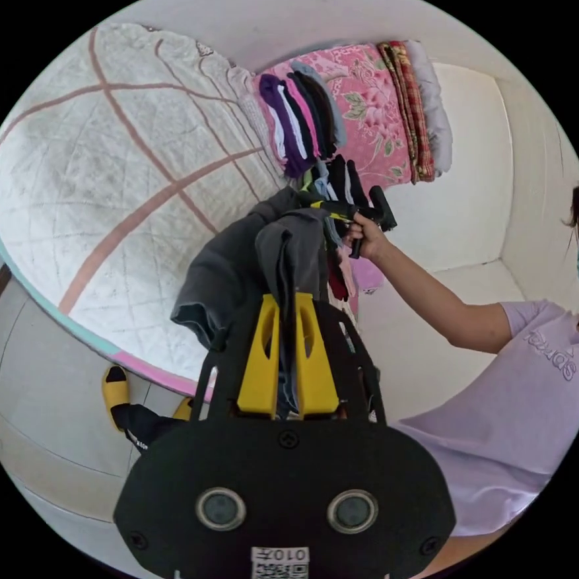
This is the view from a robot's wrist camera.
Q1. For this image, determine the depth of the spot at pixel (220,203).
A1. 29.5 cm

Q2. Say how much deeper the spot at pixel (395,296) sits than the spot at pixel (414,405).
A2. 88.3 cm

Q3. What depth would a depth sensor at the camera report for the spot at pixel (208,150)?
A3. 28.4 cm

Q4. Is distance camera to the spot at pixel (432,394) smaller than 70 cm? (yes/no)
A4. No

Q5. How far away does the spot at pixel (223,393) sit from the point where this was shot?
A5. 6.2 cm

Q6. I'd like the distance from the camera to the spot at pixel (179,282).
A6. 18.2 cm

